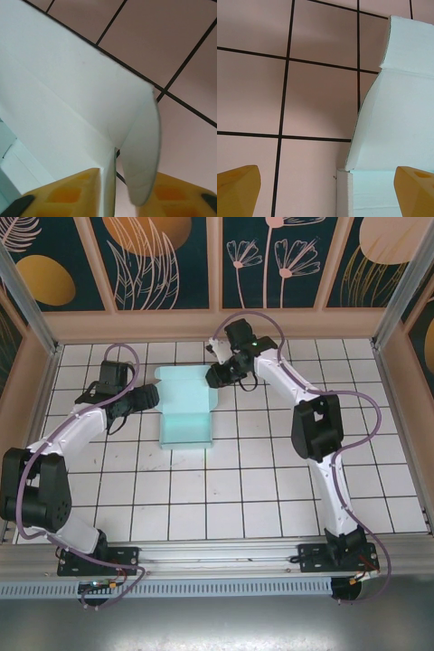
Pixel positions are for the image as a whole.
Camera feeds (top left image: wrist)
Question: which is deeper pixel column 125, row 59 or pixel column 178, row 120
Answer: pixel column 125, row 59

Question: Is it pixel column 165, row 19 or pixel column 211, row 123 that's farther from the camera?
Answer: pixel column 165, row 19

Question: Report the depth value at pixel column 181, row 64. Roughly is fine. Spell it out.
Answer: eighteen centimetres

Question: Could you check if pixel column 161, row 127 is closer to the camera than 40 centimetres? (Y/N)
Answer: Y

